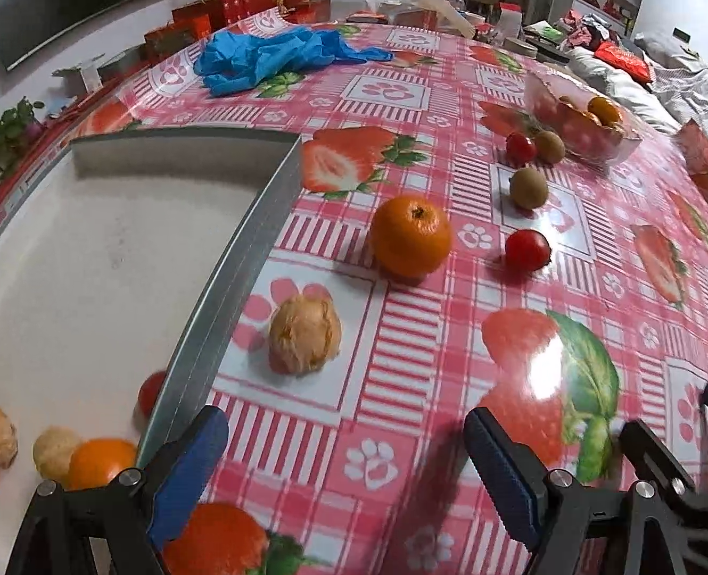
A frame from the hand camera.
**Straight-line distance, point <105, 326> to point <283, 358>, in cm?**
9.8

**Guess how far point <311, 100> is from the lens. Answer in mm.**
250

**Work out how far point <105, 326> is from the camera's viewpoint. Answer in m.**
0.128

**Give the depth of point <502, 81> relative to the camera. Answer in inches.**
12.6

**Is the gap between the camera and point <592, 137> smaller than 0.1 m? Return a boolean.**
False

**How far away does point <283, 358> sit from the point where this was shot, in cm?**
11.6

